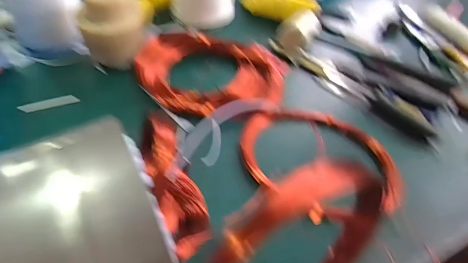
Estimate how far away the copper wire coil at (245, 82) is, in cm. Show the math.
Edge pixels: (133, 63), (283, 90)
Actual size: about 25.4 cm
Size in pixels = sqrt((283 - 133)^2 + (90 - 63)^2) = 152 px
Focal length: about 310 px
Distance from the camera = focal length * actual size / size in pixels = 310 * 25.4 / 152 = 51.8 cm
